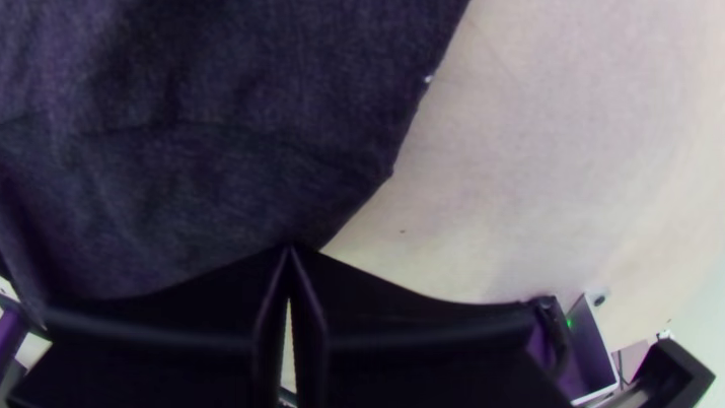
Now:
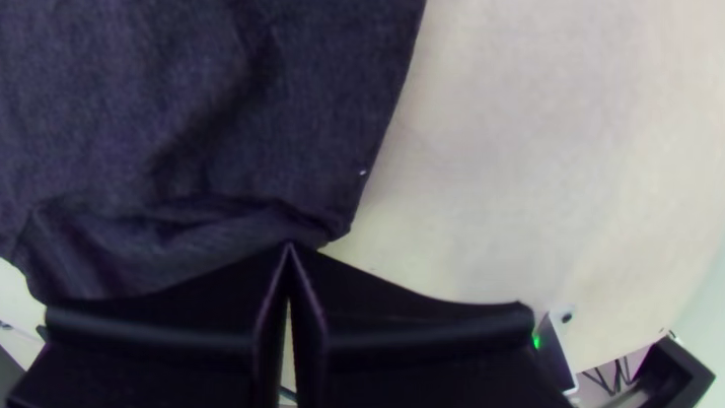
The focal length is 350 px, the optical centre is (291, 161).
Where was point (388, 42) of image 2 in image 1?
out of view
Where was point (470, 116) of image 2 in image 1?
[551, 25]
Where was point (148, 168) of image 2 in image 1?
[88, 74]
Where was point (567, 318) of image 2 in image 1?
[600, 301]
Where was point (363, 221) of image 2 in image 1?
[398, 162]
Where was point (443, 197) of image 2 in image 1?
[507, 135]
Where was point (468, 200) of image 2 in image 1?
[536, 143]
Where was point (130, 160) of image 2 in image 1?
[66, 66]
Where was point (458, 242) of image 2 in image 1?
[514, 199]
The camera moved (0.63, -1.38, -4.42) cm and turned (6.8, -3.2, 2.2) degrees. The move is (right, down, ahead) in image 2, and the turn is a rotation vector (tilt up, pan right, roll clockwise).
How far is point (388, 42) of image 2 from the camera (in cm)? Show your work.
Same point in image 1: out of view, so can't triangulate
Depth ≈ 9.7 cm
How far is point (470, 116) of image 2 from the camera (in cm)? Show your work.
Same point in image 1: (551, 25)
Lens distortion: too large to triangulate
Depth ≈ 11.0 cm
